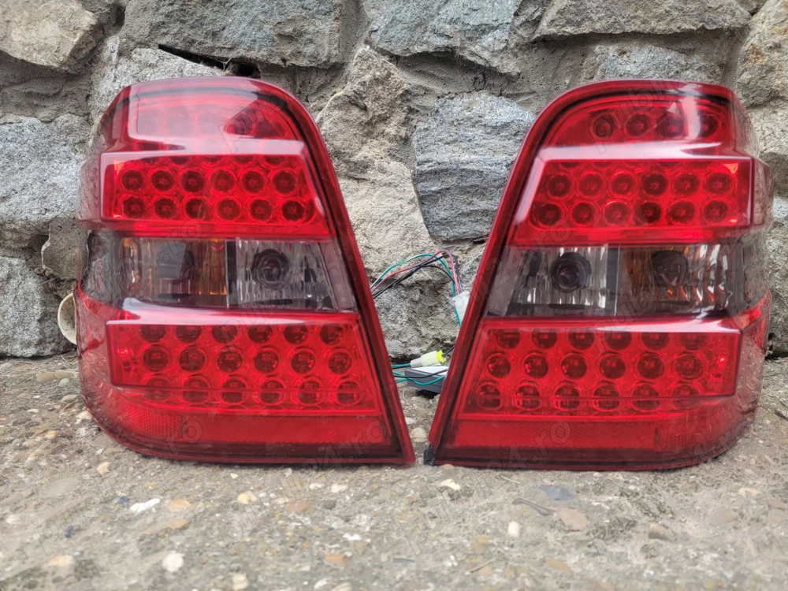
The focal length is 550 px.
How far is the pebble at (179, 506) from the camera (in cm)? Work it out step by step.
Endpoints: (165, 506), (191, 504)
Actual size ≈ 2.4 cm
Size in the image = √((191 − 165)² + (506 − 504)²) = 26 px
Depth = focal length × actual size ÷ size in the image = 550 × 2.4 ÷ 26 = 50.8 cm
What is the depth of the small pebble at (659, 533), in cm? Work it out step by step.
Endpoints: (647, 530), (673, 534)
Actual size ≈ 2.2 cm
Size in the image = √((673 − 647)² + (534 − 530)²) = 26 px
Depth = focal length × actual size ÷ size in the image = 550 × 2.2 ÷ 26 = 46.5 cm
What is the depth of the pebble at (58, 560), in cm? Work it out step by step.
Endpoints: (47, 562), (74, 560)
Actual size ≈ 2.0 cm
Size in the image = √((74 − 47)² + (562 − 560)²) = 27 px
Depth = focal length × actual size ÷ size in the image = 550 × 2.0 ÷ 27 = 40.7 cm
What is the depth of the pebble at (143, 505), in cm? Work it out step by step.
Endpoints: (130, 510), (160, 500)
Actual size ≈ 2.9 cm
Size in the image = √((160 − 130)² + (510 − 500)²) = 32 px
Depth = focal length × actual size ÷ size in the image = 550 × 2.9 ÷ 32 = 49.8 cm
